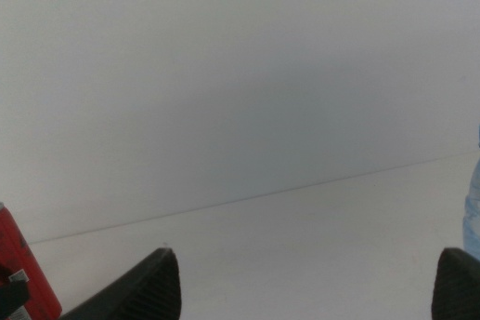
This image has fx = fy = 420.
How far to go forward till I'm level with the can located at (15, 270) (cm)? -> 24.7 centimeters
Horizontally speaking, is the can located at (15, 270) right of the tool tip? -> no
